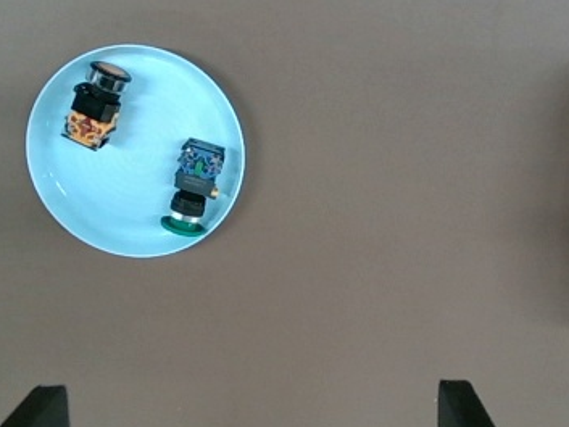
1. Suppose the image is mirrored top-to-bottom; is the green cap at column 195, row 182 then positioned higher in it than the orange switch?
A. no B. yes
B
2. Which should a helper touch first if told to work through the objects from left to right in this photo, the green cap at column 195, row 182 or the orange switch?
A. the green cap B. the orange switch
B
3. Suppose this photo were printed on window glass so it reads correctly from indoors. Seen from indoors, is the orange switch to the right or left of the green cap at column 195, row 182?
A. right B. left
B
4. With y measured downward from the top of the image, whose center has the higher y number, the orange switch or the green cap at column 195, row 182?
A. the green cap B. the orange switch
A
